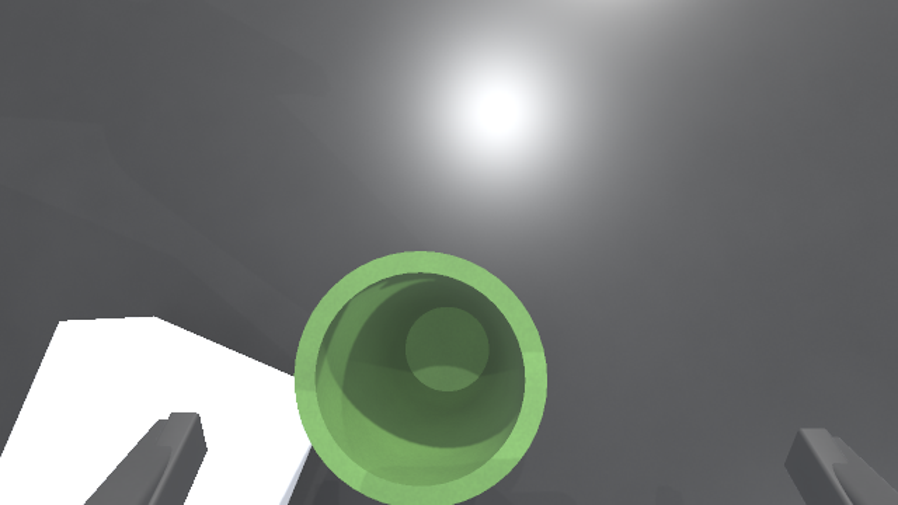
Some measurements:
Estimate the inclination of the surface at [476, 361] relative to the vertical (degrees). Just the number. 89
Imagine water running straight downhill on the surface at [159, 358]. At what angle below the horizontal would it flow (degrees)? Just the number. 89
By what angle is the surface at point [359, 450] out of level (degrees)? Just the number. 87
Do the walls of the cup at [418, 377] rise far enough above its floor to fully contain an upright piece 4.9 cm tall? yes
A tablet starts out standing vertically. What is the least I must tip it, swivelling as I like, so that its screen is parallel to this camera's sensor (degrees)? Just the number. 84
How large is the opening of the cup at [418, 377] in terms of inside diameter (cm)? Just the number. 4.6
